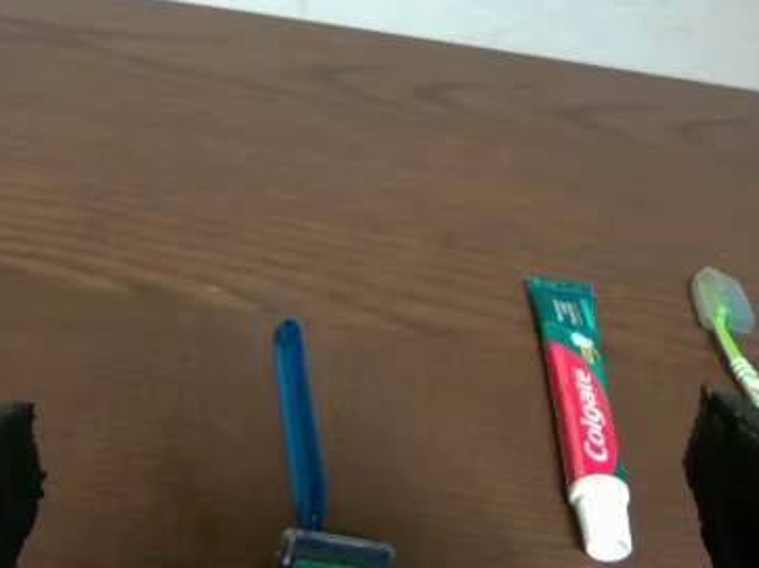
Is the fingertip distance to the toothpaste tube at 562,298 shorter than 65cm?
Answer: Yes
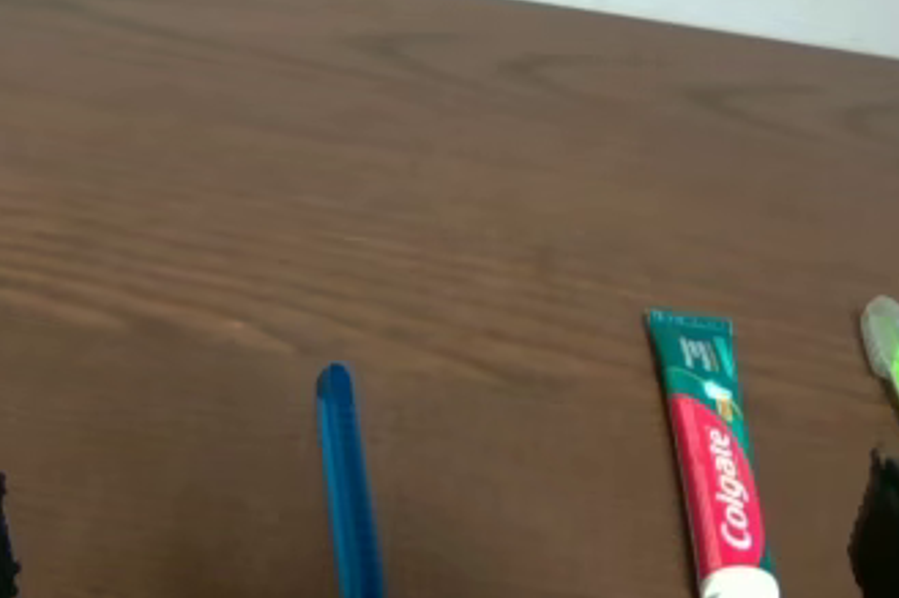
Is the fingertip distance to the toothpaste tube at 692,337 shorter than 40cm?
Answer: Yes
